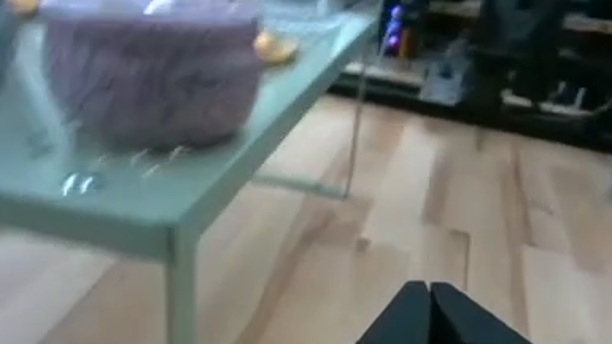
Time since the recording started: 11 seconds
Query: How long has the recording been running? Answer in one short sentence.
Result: It has been running for 11 seconds.
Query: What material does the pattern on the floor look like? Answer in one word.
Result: Wood
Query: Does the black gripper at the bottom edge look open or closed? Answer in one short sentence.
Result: The gripper looks closed.
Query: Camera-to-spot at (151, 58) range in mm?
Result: Approximately 198 millimetres.
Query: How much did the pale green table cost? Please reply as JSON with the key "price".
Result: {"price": "can't tell from the photo"}
